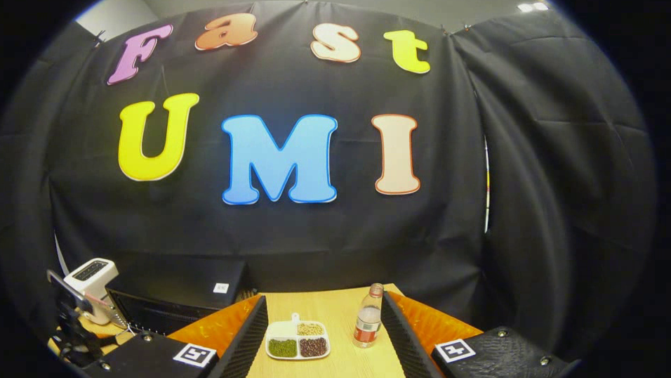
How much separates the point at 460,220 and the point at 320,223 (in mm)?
570

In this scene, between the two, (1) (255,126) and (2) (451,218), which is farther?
(2) (451,218)

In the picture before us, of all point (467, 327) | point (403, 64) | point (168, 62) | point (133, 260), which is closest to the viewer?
point (467, 327)

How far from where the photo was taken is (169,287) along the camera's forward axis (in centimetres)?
35.8

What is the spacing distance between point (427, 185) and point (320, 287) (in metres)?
0.566

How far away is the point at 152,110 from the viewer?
0.536 metres

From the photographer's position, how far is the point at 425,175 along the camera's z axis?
0.793 m

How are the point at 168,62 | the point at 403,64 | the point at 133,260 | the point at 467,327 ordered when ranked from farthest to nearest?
the point at 403,64 → the point at 168,62 → the point at 133,260 → the point at 467,327

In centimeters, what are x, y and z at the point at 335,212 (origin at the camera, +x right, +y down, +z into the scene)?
(-0.1, 8.5, 71.6)

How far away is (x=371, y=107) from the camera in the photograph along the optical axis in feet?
2.421

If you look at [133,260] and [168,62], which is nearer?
[133,260]

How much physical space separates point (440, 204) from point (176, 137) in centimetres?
97.9

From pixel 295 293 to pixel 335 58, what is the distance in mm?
961

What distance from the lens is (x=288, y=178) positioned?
67.8cm

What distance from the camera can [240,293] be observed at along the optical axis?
0.424 metres

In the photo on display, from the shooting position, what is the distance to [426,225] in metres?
0.805

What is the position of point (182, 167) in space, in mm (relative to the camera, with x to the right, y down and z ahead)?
(-481, -86, 591)

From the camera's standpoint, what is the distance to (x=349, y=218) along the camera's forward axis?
728 mm

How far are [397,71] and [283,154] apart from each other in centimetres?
59.3

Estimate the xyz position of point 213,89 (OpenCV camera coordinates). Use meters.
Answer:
(-0.395, -0.384, 0.601)

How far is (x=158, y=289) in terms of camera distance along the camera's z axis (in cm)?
34.0

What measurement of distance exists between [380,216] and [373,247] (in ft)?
0.416

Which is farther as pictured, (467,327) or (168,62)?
(168,62)
